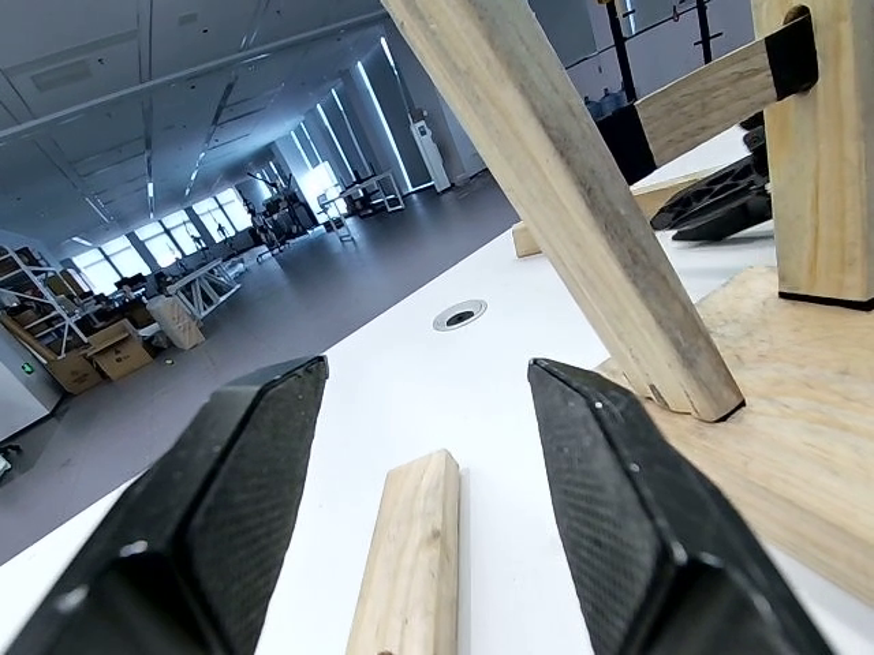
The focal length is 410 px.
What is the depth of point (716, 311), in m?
0.205
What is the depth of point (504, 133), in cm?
12.8
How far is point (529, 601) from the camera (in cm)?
16.9
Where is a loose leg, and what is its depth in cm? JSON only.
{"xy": [409, 560], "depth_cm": 16.7}
